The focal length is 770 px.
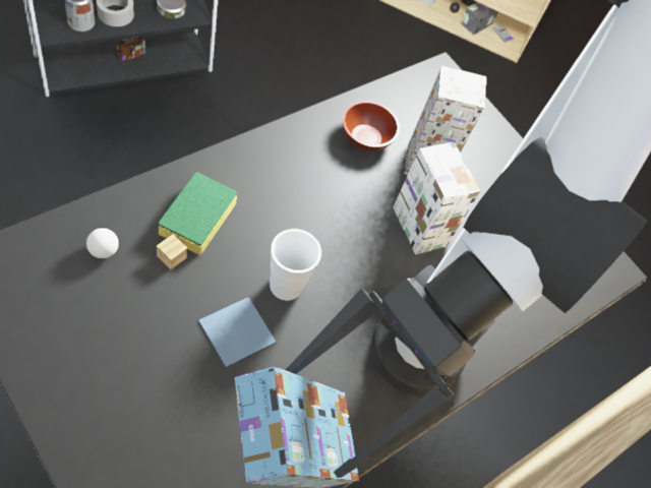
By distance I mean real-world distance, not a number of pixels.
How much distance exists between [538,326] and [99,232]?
0.686 m

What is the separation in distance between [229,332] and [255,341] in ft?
0.130

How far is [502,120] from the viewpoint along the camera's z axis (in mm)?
1439

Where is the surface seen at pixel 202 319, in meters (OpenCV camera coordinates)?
(-0.176, 0.109, 1.123)

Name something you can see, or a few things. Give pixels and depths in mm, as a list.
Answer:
- bowl (370, 126): 1367 mm
- box (448, 112): 1187 mm
- sponge (197, 212): 1179 mm

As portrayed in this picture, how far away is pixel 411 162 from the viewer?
130.0cm

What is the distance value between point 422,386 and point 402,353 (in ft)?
0.181

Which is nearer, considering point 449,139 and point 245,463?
point 245,463

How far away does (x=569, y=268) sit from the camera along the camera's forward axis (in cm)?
63.1

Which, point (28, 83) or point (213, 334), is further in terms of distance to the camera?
point (28, 83)

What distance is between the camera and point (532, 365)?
2219 mm

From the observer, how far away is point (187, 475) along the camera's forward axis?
1.011 metres

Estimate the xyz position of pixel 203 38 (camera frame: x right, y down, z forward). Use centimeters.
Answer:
(-41.1, -69.8, 264.3)

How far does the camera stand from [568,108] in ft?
2.161

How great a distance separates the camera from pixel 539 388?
2184mm

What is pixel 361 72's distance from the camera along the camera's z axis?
8.839ft

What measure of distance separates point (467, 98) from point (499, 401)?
1.207m
